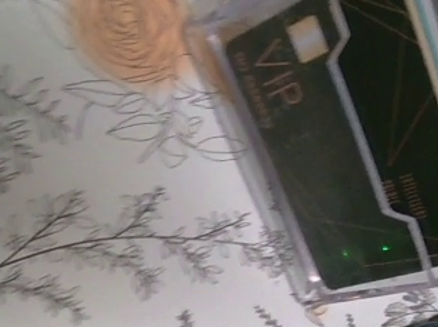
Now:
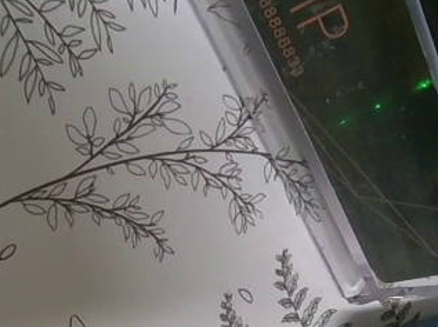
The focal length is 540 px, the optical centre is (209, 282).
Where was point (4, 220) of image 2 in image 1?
out of view
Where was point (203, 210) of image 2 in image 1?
[111, 284]
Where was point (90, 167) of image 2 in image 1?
[16, 258]
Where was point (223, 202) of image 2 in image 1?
[126, 277]
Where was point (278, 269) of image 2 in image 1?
out of view
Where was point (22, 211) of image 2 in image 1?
out of view
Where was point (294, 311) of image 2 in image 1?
out of view
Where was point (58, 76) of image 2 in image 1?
out of view
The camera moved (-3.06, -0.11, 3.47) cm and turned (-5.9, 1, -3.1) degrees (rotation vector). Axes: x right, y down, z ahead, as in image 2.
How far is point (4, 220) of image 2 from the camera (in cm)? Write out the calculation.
Match in image 1: out of view, so can't triangulate
Depth ≈ 10.5 cm
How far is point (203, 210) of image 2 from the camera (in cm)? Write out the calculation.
Match in image 1: (111, 284)
Lens distortion: small
Corrected for the turn = (111, 284) rotated by (5.9, -1, 3.1) degrees = (102, 223)
Disparity in x = 102 − 203 = -101 px
Pixels from centre = 102 − 209 = -107 px
Depth = (focal length × move right − pixels from centre × move ahead) / disparity = (540 × (-3.06) − (-107) × 3.47) / (-101) = (-1652.4 − (-371.29)) / (-101) = -1281.11 / (-101) = 12.7 cm
